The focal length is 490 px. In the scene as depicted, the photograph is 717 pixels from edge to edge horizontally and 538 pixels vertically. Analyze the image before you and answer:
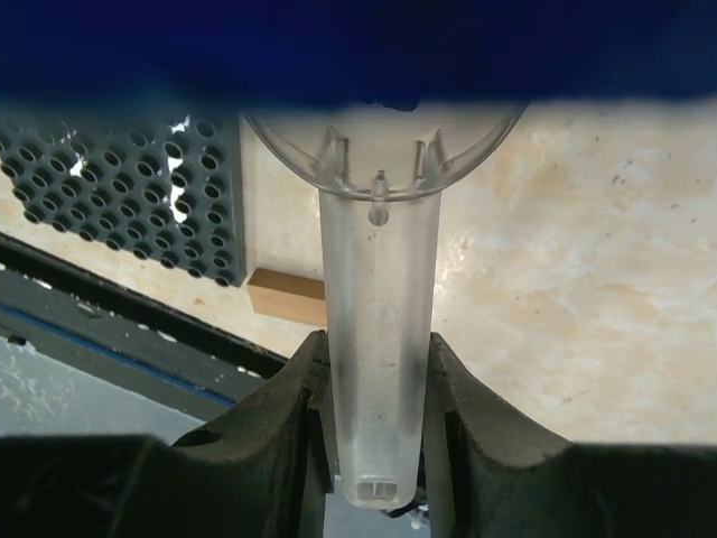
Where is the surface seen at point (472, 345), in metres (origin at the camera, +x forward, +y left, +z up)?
(0.267, -0.064, -0.043)

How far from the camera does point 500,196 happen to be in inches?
7.57

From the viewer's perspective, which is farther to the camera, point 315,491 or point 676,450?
point 315,491

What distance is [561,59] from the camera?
0.146m

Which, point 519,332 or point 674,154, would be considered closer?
point 674,154

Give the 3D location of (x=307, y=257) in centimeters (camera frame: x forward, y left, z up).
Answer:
(25.5, 2.6, 0.6)

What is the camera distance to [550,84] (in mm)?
153

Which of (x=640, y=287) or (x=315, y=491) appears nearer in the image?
(x=315, y=491)

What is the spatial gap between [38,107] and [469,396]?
8.97 inches

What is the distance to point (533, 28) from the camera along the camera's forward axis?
0.141 m

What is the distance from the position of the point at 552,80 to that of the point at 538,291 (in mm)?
104

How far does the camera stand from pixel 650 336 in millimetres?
221

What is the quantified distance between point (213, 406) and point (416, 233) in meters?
0.362

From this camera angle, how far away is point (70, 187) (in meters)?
0.251

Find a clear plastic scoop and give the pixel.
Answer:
(381, 257)

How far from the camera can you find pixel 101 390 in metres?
0.464

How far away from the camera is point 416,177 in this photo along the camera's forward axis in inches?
3.90

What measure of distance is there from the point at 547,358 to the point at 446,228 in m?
0.100
